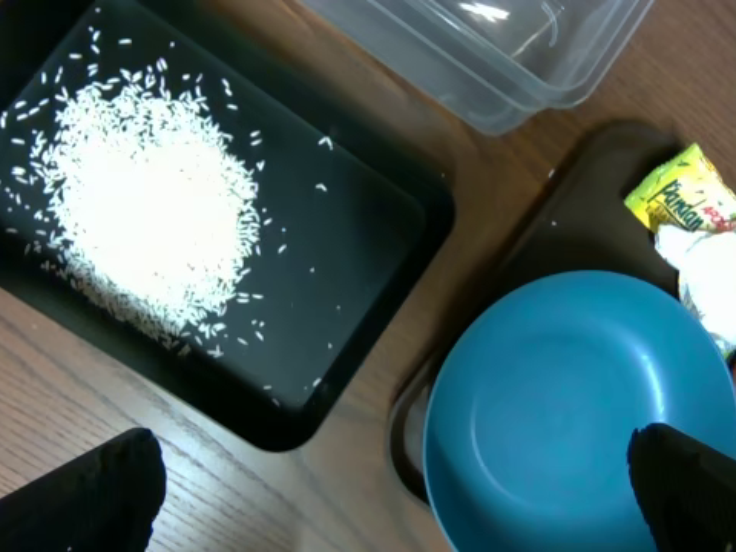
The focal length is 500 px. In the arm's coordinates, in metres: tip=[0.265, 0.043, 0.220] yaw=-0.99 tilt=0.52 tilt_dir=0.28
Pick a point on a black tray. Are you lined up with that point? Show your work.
Black tray: pixel (361, 232)
Where the gripper would land: (332, 344)
Error right in the image: about 0.018 m
Error up in the image: about 0.072 m
Image right, in the arm's axes = (cos(yaw), sin(yaw)) = (cos(-0.99), sin(-0.99)) = (0.549, -0.836)
Image up, in the arm's axes = (-sin(yaw), cos(yaw)) = (0.836, 0.549)
Move = error right * image right + error up * image up = 0.018 * (0.549, -0.836) + 0.072 * (0.836, 0.549) = (0.070, 0.024) m
Target = tip + move = (0.265, 0.043) + (0.070, 0.024) = (0.335, 0.067) m
Length of the move = sqrt(0.070^2 + 0.024^2) = 0.074 m
Lined up (within 0.02 m)? 0.074 >= 0.02, so no
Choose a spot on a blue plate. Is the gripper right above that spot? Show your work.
Blue plate: pixel (584, 361)
Where the gripper would land: (332, 344)
Error right in the image: about 0.172 m
Error up in the image: about -0.013 m
Image right, in the arm's axes = (cos(yaw), sin(yaw)) = (cos(-0.99), sin(-0.99)) = (0.549, -0.836)
Image up, in the arm's axes = (-sin(yaw), cos(yaw)) = (0.836, 0.549)
Move = error right * image right + error up * image up = 0.172 * (0.549, -0.836) + (-0.013) * (0.836, 0.549) = (0.084, -0.151) m
Target = tip + move = (0.265, 0.043) + (0.084, -0.151) = (0.349, -0.108) m
Length of the move = sqrt(0.084^2 + (-0.151)^2) = 0.173 m
Lined up (within 0.02 m)? 0.173 >= 0.02, so no
